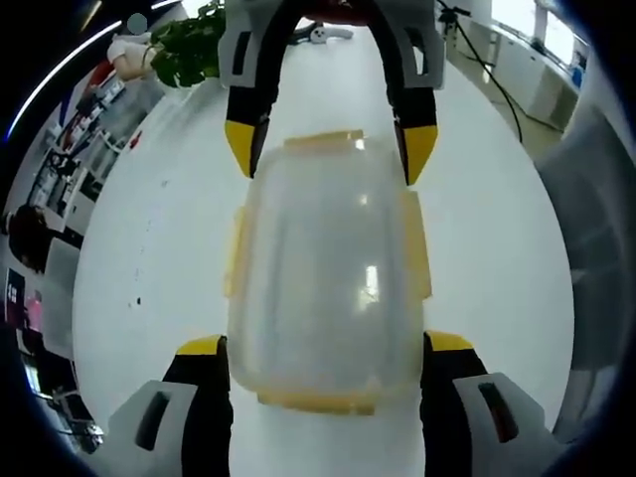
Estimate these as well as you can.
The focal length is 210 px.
The image puts the container near (323, 288) at a depth of 0.176 m.
Straight-line distance, the glossy white table near (149, 248) to the container near (323, 288): 0.282 m.
Straight-line distance, point (144, 235) to point (332, 261): 0.322 m.
Relative to the camera, the glossy white table near (149, 248) sits at a depth of 0.247 m.
Point (472, 91) lies at roughly 0.251 m from the camera.
Between point (472, 91) and point (313, 165), the distance is 0.360 m.
